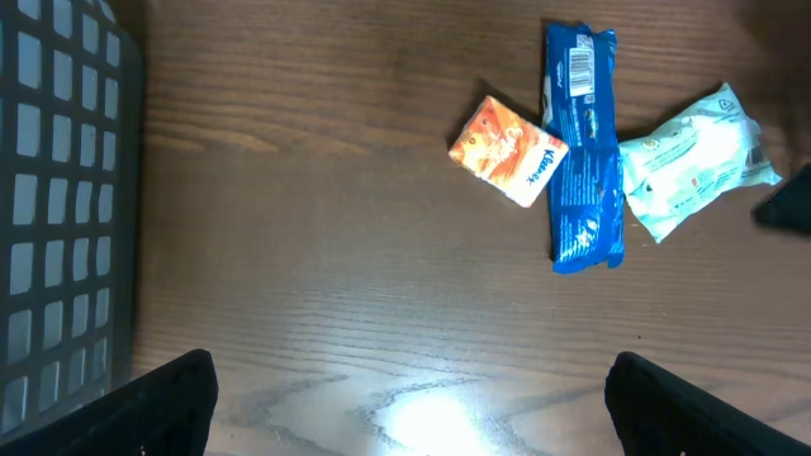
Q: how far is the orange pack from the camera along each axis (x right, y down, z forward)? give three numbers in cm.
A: [7.1, -5.8, 29.9]
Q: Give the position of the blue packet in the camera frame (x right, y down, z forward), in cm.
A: [12.7, -5.7, 29.8]
